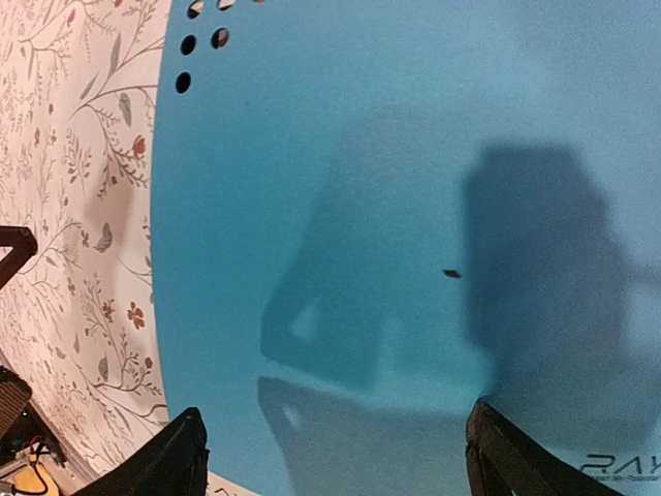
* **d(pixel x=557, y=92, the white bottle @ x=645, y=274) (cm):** No white bottle in this image
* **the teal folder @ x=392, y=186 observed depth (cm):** 9.1
